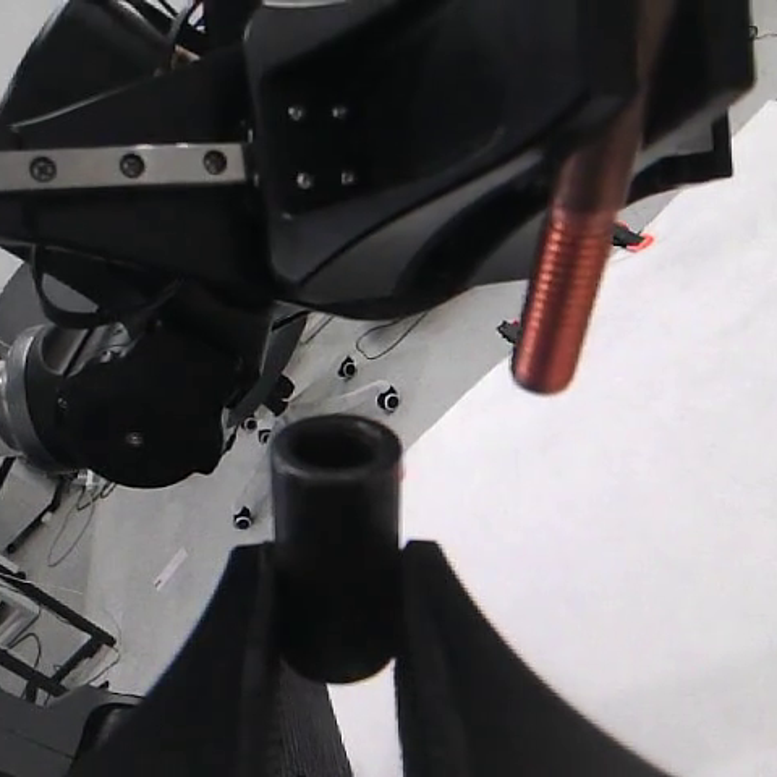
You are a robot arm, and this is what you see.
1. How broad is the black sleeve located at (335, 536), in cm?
1.6 centimeters.
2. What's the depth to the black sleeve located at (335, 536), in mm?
100 millimeters.
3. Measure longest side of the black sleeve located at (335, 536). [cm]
3.5 centimeters.
